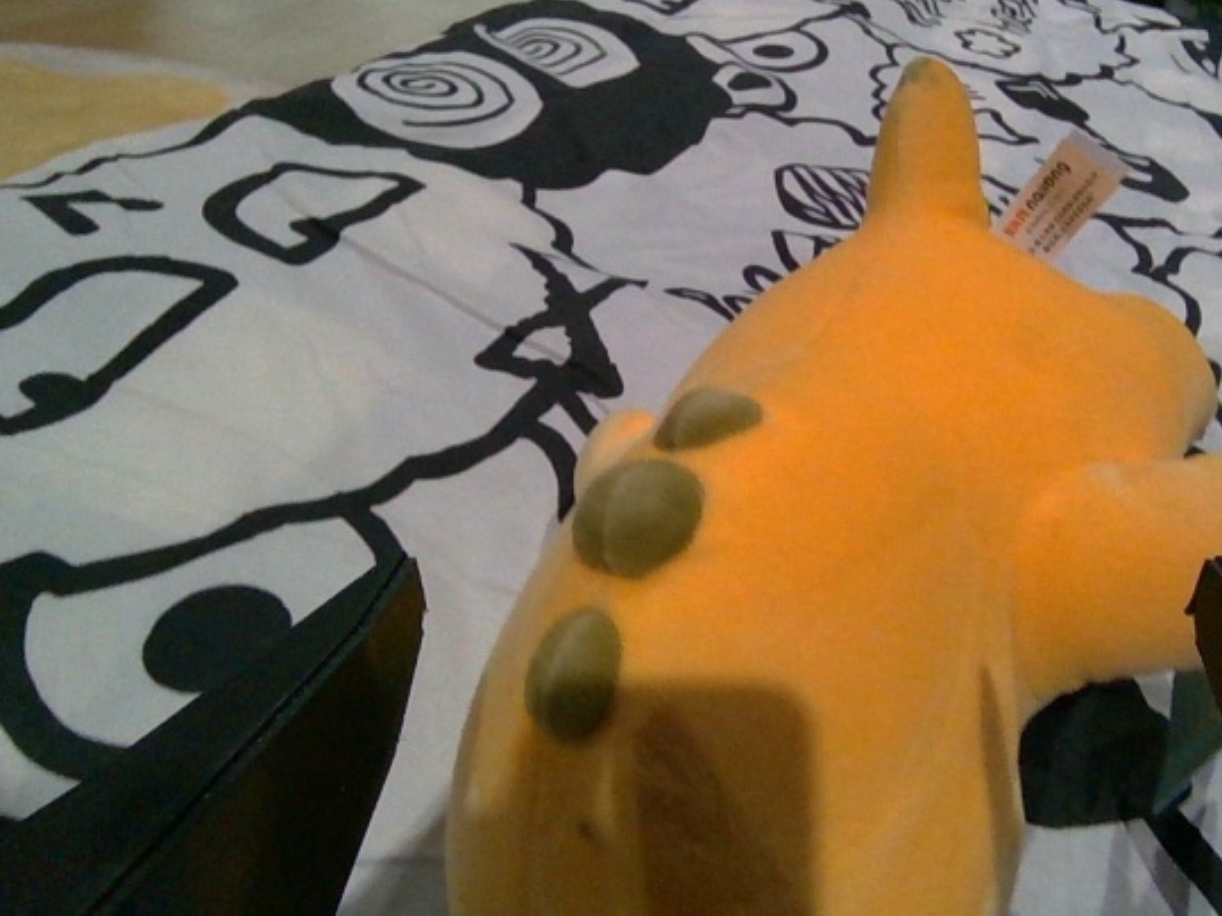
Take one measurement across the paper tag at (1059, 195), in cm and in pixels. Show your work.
Physical size ~ 2.0 cm
Opposite edges: (1035, 176), (1088, 218)
Size in the image = sqrt((1088 - 1035)**2 + (218 - 176)**2) = 68 px
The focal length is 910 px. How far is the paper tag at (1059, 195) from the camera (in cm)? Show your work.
Depth = focal length * physical size / size in the image = 910 * 2.0 / 68 = 26.8 cm
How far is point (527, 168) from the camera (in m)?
0.486
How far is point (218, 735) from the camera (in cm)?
7.0
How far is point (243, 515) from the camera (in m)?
0.257
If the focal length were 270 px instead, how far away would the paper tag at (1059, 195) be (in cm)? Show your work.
Depth = focal length * physical size / size in the image = 270 * 2.0 / 68 = 7.9 cm
